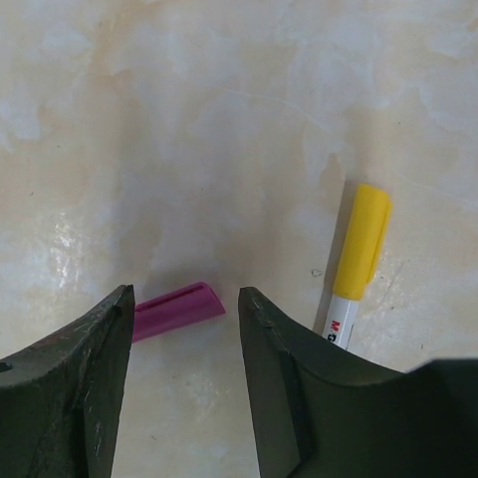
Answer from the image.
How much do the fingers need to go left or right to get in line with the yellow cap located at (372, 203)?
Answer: Right by 6.7 cm.
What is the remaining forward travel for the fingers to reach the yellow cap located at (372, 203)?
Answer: About 2.0 cm.
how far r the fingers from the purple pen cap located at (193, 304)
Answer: About 0.6 cm.
